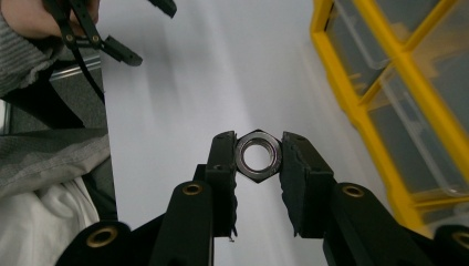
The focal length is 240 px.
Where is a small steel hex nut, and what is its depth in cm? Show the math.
Pixel: (258, 137)
Edge pixels: (237, 143), (279, 168)
Size in the image = sqrt((279 - 237)**2 + (168 - 143)**2) = 49 px
True size ~ 1.9 cm
Distance = focal length * true size / size in the image = 240 * 1.9 / 49 = 9.3 cm
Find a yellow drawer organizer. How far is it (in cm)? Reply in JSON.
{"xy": [392, 43], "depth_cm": 20.7}
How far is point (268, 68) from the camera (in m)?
0.35
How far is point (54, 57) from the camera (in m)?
0.33
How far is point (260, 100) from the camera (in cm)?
33.2
